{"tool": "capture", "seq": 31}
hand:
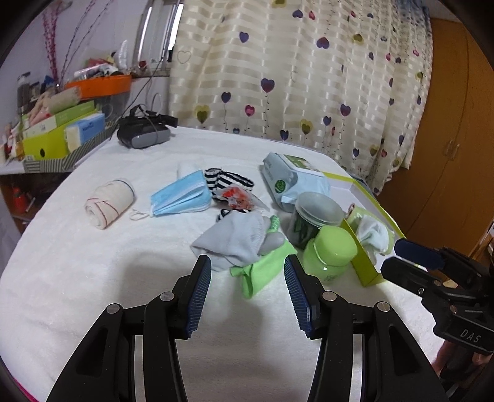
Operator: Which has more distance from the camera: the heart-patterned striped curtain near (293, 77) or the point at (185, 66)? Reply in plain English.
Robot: The heart-patterned striped curtain near (293, 77), by depth.
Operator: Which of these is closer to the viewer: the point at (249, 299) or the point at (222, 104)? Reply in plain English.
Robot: I'd say the point at (249, 299).
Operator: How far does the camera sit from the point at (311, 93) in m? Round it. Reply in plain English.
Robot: Roughly 0.69 m.
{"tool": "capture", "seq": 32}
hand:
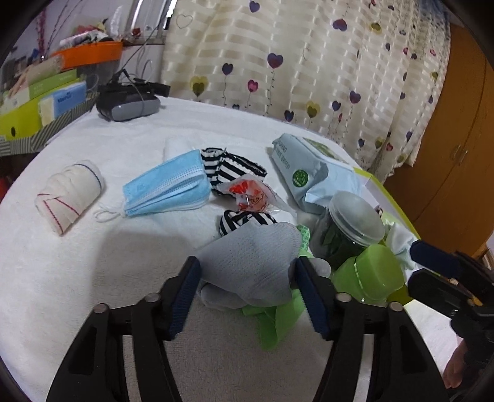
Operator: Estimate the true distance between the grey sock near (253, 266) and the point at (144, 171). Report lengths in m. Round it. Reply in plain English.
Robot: It comes to 0.19 m.
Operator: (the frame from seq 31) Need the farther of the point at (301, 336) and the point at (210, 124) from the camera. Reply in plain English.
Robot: The point at (210, 124) lies farther out.
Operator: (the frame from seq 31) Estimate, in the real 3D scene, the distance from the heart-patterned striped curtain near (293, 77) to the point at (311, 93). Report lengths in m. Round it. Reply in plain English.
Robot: I'd say 0.13 m.
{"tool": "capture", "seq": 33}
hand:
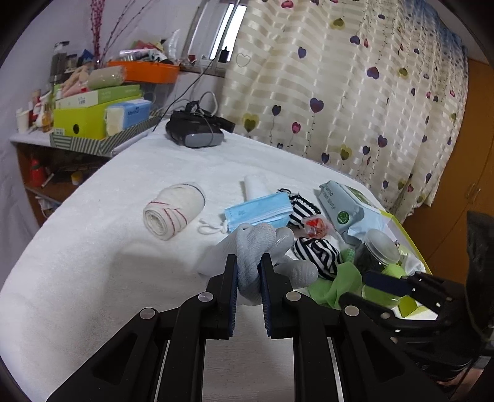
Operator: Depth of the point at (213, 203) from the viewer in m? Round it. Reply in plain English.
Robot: Roughly 0.28 m.
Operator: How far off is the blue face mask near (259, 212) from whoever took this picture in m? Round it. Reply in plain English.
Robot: 0.23 m from the camera.
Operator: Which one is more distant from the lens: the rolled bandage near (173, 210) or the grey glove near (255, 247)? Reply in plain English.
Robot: The rolled bandage is the more distant one.
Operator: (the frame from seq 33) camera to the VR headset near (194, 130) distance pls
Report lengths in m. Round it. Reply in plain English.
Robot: I'd estimate 0.39 m.
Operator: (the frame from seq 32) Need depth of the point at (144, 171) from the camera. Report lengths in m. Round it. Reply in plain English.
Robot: Somewhere near 0.21 m.
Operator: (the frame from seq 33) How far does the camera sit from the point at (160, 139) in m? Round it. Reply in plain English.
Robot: About 0.41 m.
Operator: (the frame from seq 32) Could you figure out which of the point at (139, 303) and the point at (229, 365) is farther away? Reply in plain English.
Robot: The point at (229, 365) is the more distant one.
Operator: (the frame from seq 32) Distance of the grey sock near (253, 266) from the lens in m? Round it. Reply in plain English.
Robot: I'd say 0.10 m.
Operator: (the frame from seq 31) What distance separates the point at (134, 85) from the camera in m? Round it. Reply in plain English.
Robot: Close to 0.60 m.
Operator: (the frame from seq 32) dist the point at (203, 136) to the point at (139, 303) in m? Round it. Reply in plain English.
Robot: Somewhere around 0.30 m.
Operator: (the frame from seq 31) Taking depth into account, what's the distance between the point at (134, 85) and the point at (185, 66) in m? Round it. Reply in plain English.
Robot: Around 0.32 m, point to point.
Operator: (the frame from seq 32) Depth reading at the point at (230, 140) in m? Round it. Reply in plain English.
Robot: It's about 0.33 m away.
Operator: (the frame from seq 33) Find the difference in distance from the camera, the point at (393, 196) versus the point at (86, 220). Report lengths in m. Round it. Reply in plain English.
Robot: 0.73 m.
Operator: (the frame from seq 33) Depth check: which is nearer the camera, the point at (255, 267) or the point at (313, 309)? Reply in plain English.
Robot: The point at (313, 309) is closer.
